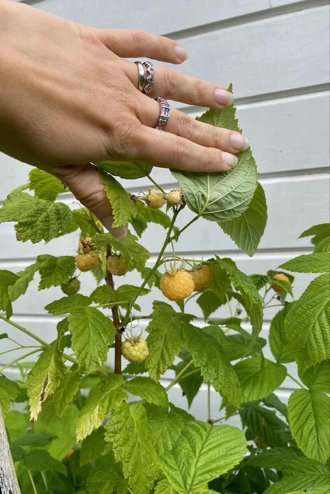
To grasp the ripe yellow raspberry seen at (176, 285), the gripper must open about 2 cm.
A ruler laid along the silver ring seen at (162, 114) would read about 2 cm.
